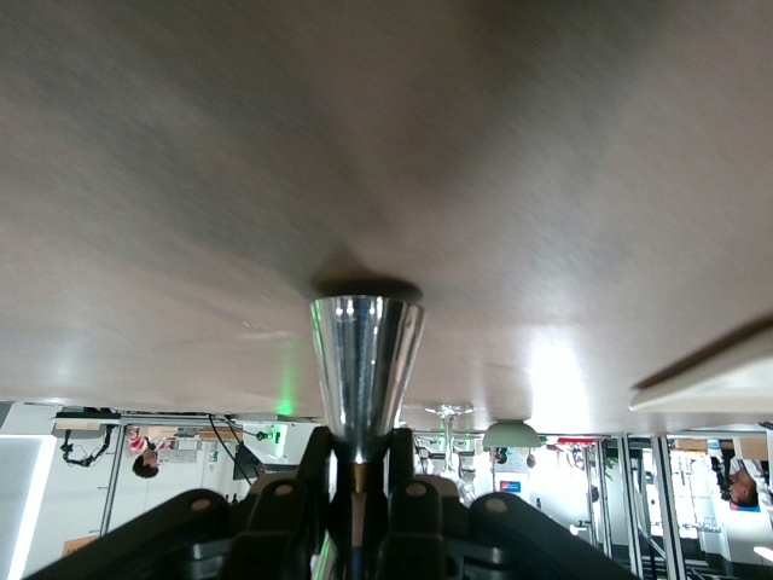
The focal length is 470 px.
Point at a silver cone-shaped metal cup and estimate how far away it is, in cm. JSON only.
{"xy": [366, 335], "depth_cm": 13.6}
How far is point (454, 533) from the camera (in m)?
0.11
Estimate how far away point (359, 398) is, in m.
0.14
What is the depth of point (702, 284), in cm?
13.5
